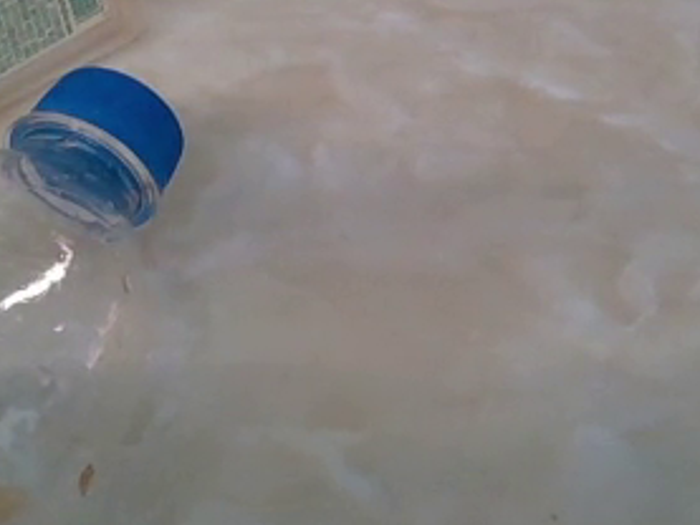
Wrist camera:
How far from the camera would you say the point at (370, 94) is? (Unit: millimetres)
About 258 mm.
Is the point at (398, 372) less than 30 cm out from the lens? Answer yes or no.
Yes.
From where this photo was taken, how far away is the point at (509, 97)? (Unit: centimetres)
About 26 cm.
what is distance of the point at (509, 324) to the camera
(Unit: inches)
About 8 in.
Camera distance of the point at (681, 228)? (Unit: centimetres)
About 23 cm.
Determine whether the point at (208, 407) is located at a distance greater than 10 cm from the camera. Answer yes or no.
Yes.
